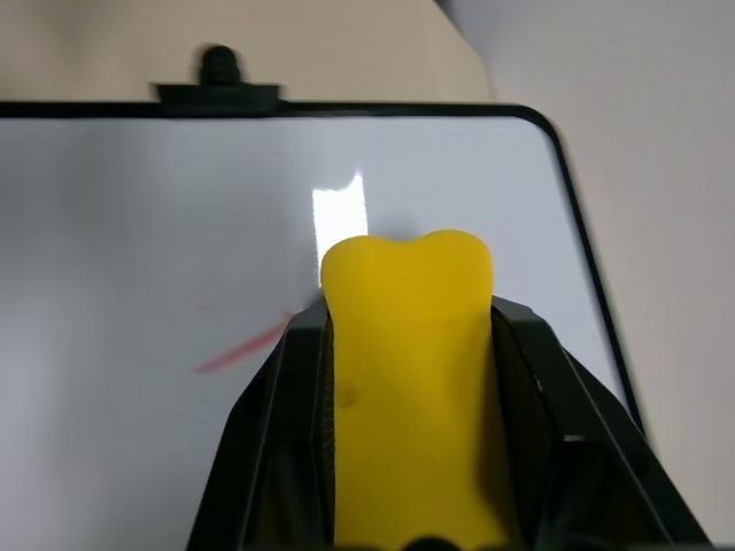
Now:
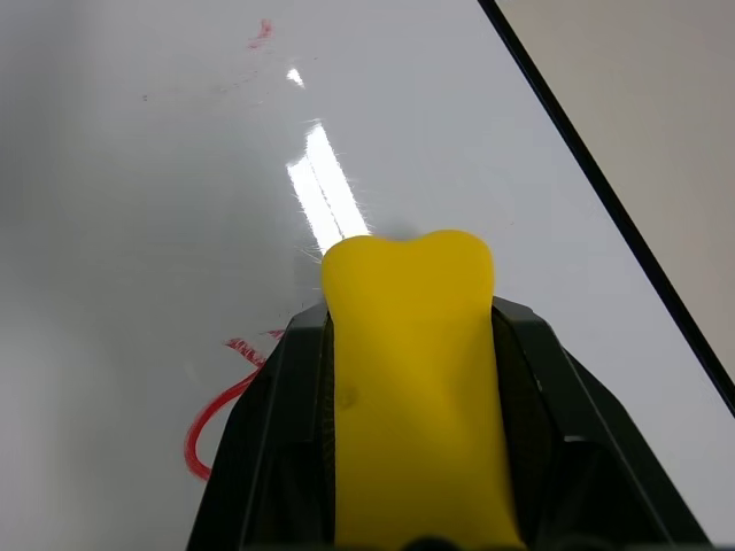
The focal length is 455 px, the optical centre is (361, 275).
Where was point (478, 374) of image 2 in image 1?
moved
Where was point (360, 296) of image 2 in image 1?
moved
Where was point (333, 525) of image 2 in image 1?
on the gripper
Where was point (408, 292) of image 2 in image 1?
moved
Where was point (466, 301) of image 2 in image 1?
moved
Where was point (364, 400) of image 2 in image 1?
moved
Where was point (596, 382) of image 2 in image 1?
on the gripper
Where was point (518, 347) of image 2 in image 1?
on the gripper
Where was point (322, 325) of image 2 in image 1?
on the gripper
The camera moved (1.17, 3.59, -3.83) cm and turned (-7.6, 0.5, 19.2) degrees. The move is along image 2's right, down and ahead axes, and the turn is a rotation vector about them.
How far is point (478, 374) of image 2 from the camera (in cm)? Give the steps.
Match in image 1: it moved, so can't triangulate
Estimated depth: about 8.0 cm
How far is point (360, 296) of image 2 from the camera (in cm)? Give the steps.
Match in image 1: it moved, so can't triangulate
Estimated depth: about 8.8 cm
